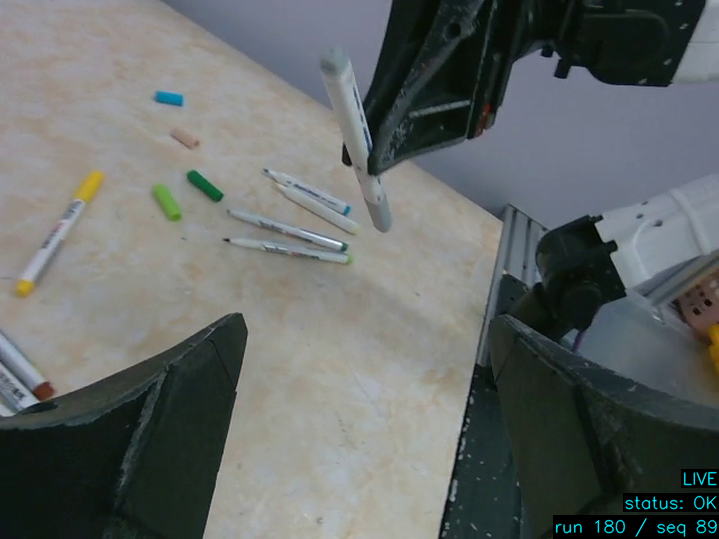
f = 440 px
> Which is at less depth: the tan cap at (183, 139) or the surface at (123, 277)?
surface at (123, 277)
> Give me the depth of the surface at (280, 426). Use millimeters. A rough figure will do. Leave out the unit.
322
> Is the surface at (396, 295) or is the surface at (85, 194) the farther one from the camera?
surface at (396, 295)
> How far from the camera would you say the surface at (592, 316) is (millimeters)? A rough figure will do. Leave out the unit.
424
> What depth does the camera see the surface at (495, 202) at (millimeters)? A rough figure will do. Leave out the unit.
769
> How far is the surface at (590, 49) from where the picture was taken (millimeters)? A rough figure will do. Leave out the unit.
282
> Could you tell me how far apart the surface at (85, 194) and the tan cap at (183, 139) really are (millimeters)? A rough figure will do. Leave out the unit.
146
